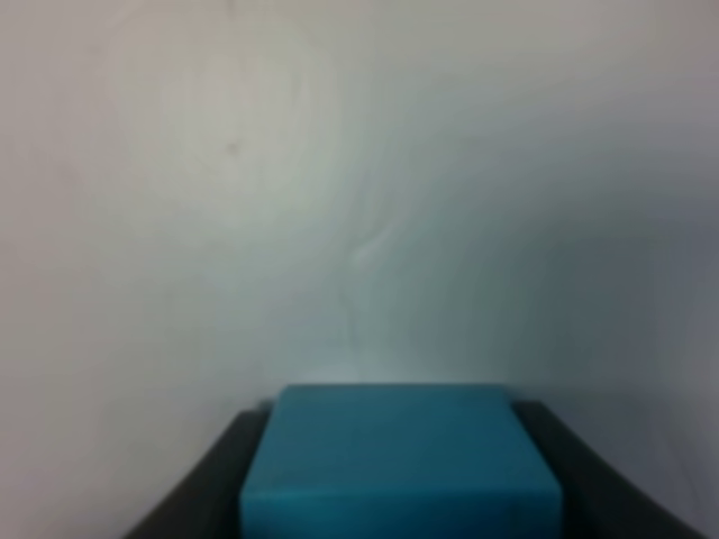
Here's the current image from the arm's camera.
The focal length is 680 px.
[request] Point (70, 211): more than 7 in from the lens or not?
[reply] No
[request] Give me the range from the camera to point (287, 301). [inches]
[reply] Around 4.9 in.
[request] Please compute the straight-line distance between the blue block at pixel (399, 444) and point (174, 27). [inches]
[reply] It's about 3.1 in.
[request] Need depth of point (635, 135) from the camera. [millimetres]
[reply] It's roughly 118 mm from the lens.
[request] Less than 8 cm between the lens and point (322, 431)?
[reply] No
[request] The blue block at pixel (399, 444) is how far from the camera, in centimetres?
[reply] 10.9 cm or so.
